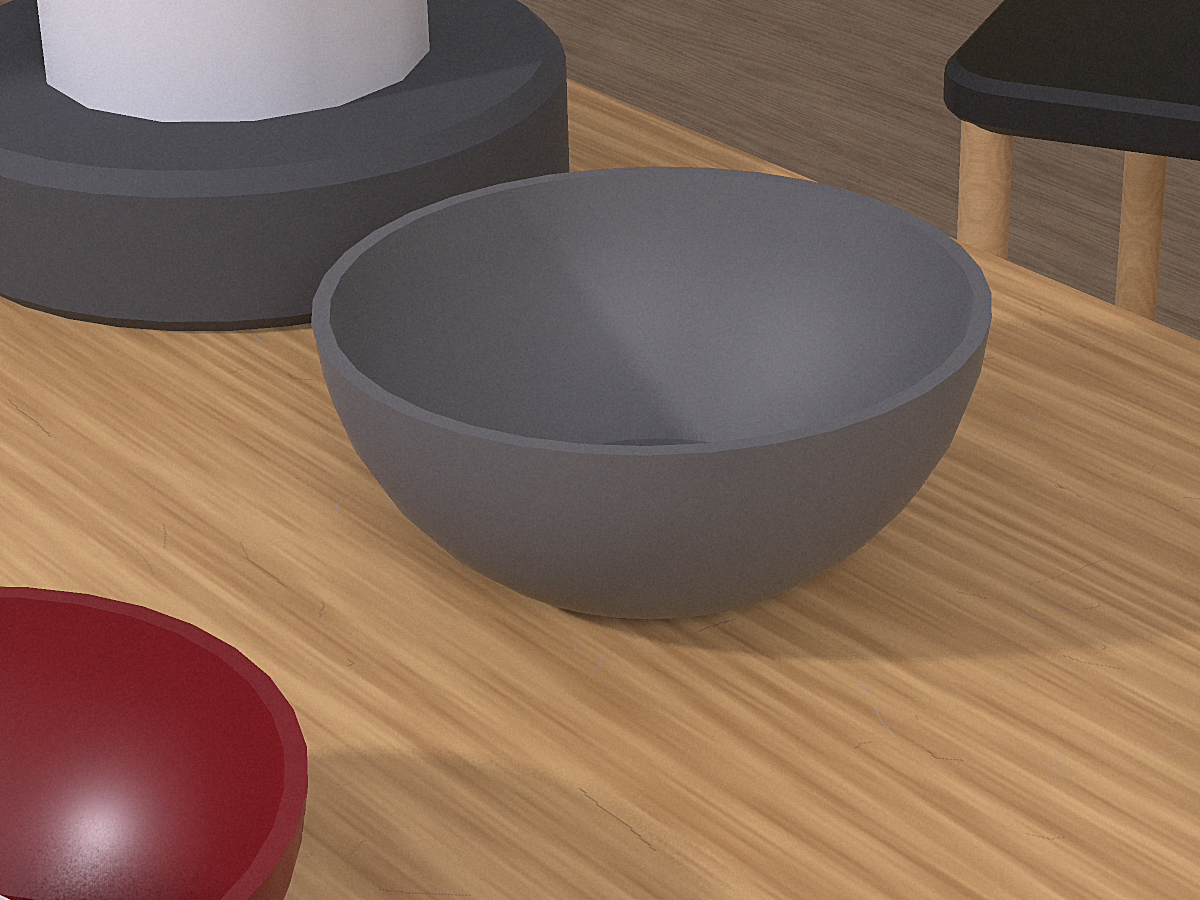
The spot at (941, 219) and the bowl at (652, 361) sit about 2.0 m from each other.
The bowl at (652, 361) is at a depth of 0.5 m.
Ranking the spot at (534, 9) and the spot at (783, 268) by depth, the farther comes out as the spot at (534, 9).
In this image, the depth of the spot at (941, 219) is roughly 2.5 m.
